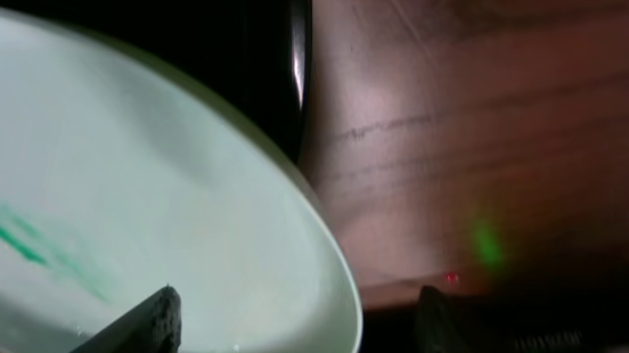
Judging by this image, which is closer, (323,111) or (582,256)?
(323,111)

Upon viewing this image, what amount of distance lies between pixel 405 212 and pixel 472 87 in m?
0.06

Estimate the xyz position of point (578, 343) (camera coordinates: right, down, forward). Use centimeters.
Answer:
(12.5, 8.0, 18.1)

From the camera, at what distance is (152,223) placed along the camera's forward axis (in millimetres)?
136

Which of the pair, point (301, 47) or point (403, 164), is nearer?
point (301, 47)

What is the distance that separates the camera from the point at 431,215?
0.508ft

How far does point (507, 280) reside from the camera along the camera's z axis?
0.632 ft

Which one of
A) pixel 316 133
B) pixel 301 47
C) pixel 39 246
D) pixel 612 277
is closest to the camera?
pixel 301 47

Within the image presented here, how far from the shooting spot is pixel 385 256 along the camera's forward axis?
0.17 meters

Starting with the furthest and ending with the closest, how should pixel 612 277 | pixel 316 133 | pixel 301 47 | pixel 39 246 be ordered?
pixel 612 277
pixel 39 246
pixel 316 133
pixel 301 47

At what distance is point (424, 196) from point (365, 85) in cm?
5.7

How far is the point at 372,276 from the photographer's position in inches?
7.32

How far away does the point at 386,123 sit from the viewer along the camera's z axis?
0.400 feet

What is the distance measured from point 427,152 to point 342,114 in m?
0.03

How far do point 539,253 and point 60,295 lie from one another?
0.755 ft

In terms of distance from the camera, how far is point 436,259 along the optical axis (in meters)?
0.18

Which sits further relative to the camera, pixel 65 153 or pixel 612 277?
pixel 612 277

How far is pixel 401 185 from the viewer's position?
0.465 feet

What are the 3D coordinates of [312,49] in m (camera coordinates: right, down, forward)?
(-0.001, -0.035, 0.103)

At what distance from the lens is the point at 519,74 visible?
11.2cm

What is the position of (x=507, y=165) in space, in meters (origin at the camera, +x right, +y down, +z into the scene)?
(0.069, -0.004, 0.137)

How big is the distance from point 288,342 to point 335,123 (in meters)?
0.10

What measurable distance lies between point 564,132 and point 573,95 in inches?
0.59
